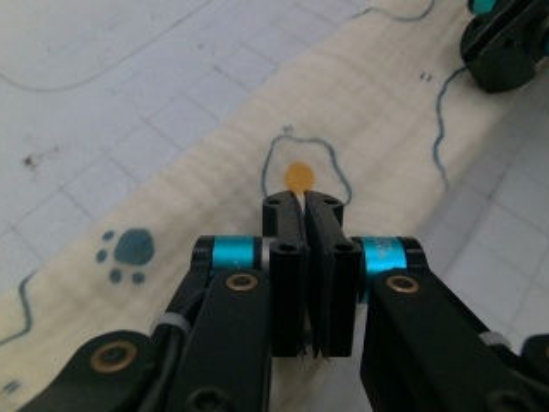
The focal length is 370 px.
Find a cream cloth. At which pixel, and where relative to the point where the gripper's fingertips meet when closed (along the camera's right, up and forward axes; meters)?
(242, 172), offset (-0.015, 0.016, -0.014)

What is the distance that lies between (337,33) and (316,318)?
0.103 meters

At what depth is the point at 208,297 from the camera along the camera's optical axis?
0.065 meters

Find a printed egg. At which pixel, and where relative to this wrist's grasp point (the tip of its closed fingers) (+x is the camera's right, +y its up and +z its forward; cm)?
(297, 175), offset (0.0, 1.6, -1.1)

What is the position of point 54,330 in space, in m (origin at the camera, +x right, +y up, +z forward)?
(-0.052, -0.029, 0.085)

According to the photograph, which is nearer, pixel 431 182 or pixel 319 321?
pixel 319 321

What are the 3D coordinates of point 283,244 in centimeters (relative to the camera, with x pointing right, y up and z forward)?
(0.2, -0.8, 7.7)

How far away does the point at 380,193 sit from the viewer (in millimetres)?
108

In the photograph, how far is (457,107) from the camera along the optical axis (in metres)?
0.132

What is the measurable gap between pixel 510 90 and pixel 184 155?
12.3 centimetres

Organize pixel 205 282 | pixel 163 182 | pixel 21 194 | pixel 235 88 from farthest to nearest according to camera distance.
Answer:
pixel 235 88, pixel 21 194, pixel 163 182, pixel 205 282

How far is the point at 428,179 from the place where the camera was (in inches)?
4.53

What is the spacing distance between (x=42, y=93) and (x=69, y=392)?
138 mm

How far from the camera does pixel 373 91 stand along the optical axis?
0.127 m

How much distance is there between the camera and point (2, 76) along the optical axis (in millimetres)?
150

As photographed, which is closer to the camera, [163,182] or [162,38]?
[163,182]

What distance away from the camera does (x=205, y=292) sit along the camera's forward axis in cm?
7.3

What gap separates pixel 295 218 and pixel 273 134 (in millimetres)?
30

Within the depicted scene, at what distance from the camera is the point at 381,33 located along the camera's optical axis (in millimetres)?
136
